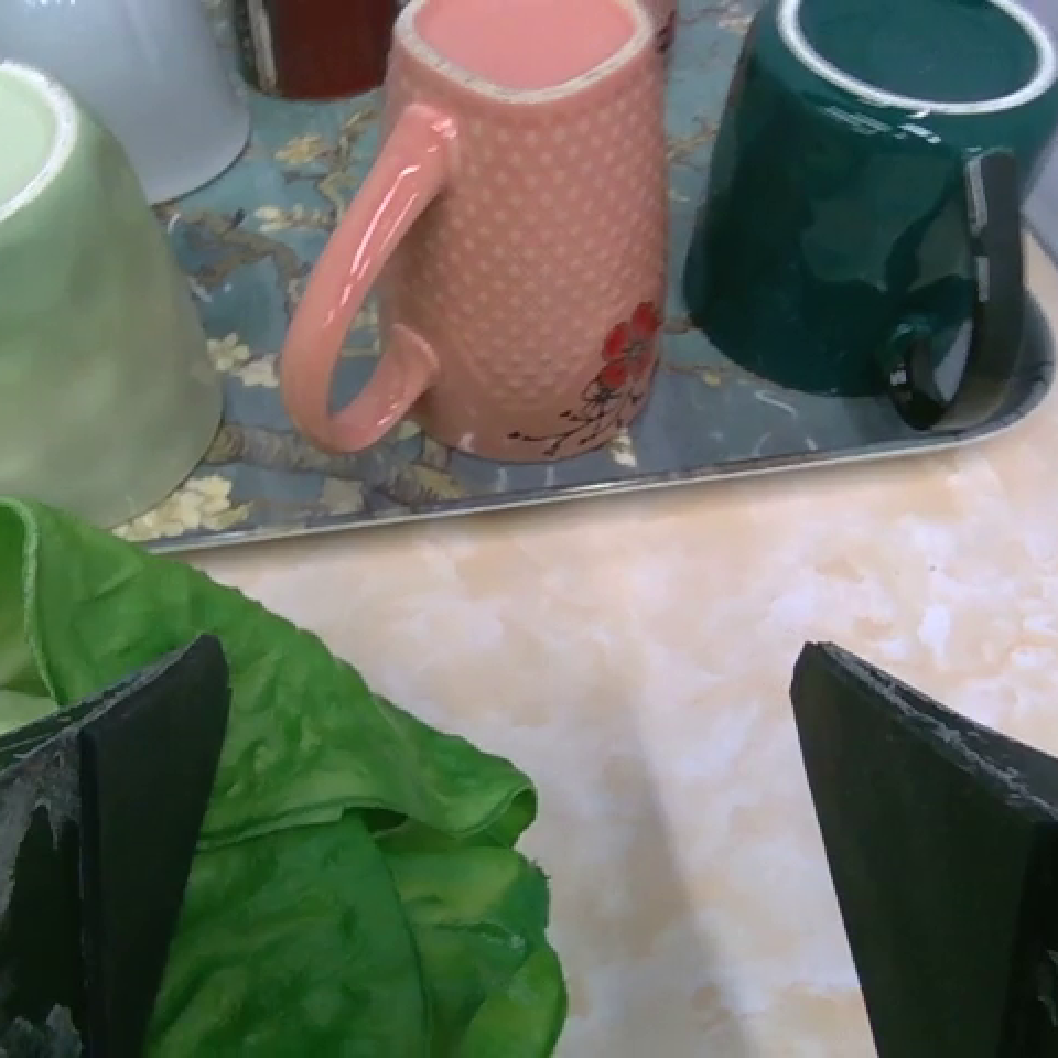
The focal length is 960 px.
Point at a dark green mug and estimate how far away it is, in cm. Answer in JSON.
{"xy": [895, 109], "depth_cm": 21.9}
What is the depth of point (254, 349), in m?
0.289
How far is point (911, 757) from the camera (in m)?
0.105
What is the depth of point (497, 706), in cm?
23.2
